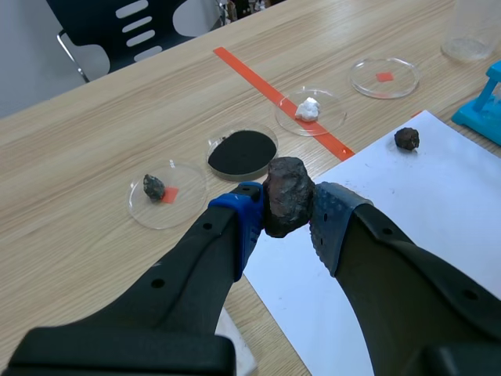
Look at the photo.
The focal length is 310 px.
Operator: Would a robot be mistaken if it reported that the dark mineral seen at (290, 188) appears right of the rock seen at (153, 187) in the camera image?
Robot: no
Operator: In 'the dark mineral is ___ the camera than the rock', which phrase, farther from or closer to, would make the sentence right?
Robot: closer to
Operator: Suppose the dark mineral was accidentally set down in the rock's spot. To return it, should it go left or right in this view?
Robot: right
